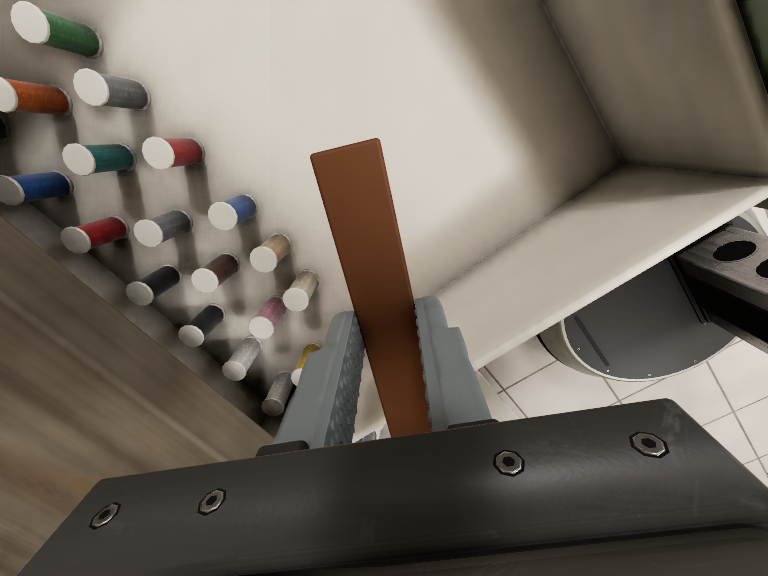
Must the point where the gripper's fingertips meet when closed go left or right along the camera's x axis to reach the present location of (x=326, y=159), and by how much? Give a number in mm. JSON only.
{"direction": "left", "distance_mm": 23}

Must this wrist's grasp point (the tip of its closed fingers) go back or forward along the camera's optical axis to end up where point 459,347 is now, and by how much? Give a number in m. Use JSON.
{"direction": "back", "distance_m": 0.046}

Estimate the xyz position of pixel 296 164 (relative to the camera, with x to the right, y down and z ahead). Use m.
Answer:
(-0.079, -0.112, 0.309)

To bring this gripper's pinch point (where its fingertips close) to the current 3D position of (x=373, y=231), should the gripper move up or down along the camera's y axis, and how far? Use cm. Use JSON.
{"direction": "up", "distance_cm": 3.8}

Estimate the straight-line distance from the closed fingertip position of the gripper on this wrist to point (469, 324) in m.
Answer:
0.14

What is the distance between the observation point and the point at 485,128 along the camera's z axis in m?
0.29

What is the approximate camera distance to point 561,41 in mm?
267

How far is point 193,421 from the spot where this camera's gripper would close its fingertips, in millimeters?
124

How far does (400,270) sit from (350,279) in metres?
0.02

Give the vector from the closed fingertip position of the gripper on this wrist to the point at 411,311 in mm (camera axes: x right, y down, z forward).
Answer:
(9, -6, -7)

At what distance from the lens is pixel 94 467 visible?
0.622ft

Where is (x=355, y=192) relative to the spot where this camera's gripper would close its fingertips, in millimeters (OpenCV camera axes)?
(-13, -51, -26)

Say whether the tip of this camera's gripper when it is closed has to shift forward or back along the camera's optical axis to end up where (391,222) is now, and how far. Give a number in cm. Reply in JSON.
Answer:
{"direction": "back", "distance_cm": 2.2}

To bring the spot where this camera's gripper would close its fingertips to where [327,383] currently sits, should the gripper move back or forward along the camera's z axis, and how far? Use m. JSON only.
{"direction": "back", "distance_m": 0.047}

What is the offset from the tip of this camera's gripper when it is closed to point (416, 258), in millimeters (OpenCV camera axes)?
(30, -45, 190)

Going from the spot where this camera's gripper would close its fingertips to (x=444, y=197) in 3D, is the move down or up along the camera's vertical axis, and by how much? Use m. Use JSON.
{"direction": "up", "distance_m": 0.100}

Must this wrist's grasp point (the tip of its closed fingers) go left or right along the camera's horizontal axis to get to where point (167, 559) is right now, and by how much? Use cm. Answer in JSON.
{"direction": "left", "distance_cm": 3.5}

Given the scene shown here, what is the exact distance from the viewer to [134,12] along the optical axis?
267 mm

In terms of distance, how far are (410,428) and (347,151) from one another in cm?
13.2

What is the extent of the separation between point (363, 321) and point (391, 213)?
4.8cm
